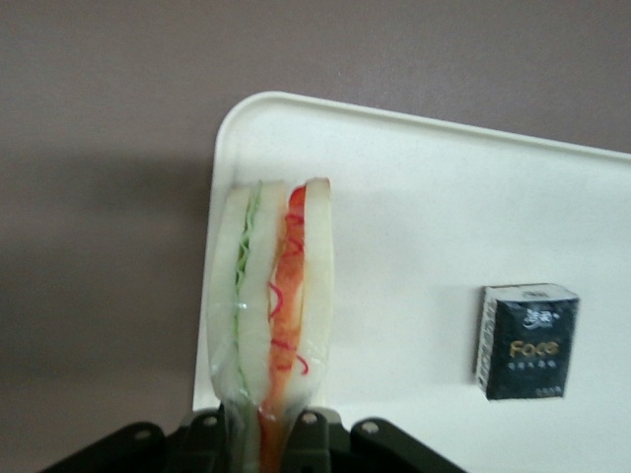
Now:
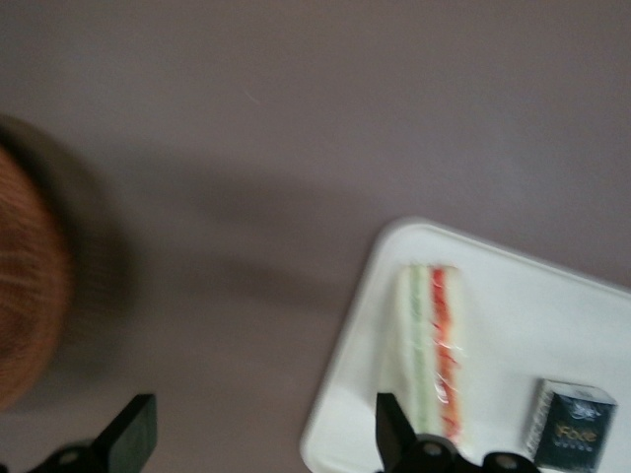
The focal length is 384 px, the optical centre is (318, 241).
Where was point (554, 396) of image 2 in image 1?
[498, 305]
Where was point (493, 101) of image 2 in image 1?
out of view
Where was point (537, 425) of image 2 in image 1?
[484, 347]
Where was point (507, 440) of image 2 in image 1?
[454, 376]
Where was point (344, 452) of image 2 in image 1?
hidden
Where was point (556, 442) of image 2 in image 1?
[510, 365]
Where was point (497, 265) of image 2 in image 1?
[396, 144]
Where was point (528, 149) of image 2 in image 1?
out of view
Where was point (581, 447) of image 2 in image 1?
[541, 364]
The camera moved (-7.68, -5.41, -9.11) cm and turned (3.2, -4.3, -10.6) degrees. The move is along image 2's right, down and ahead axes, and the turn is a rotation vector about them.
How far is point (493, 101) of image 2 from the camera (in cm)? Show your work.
In image 1: out of view, so can't triangulate
Depth by eye ≈ 30.0 cm
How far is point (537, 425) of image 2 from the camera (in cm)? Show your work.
In image 1: (484, 347)
Lens distortion: small
With the camera's turn undone = (484, 347) rotated by (-3.2, 4.3, 10.6) degrees = (497, 408)
Parallax in x = 497 - 537 = -40 px
Pixels from centre = 497 - 318 = 179 px
Depth = (focal length × move right - pixels from centre × move ahead) / parallax = (384 × (-7.68) - 179 × (-9.11)) / (-40) = (-2949.12 - (-1630.69)) / (-40) = -1318.43 / (-40) = 33.0 cm
